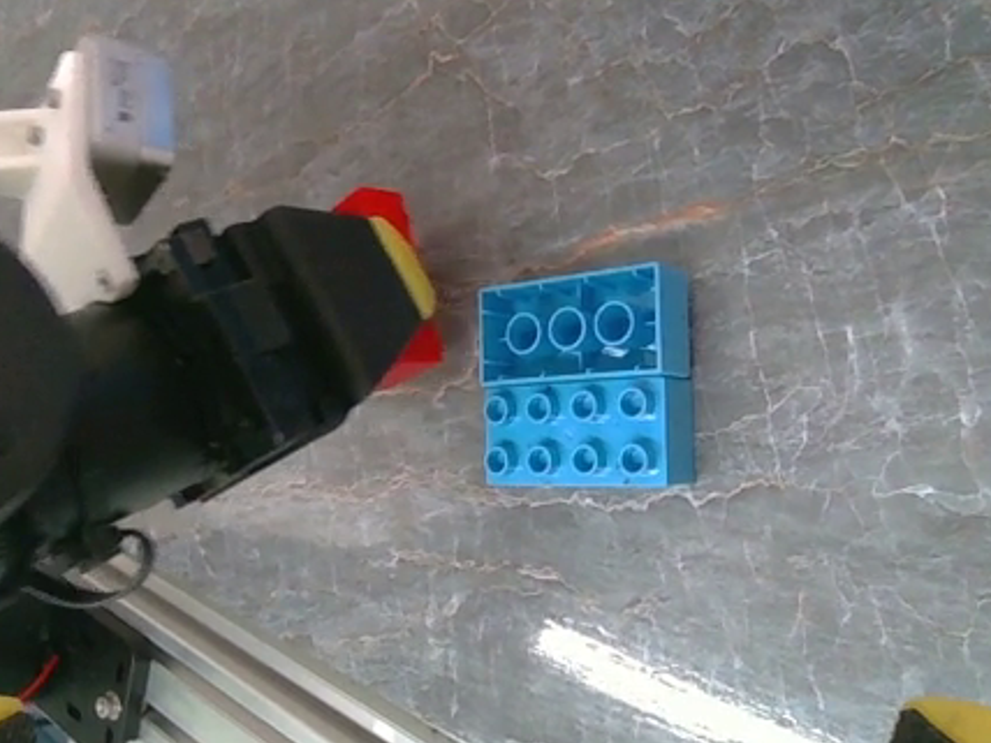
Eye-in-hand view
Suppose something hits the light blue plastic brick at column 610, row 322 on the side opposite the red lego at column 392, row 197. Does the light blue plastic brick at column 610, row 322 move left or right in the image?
Left.
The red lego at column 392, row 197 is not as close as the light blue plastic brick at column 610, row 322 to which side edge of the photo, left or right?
Right.
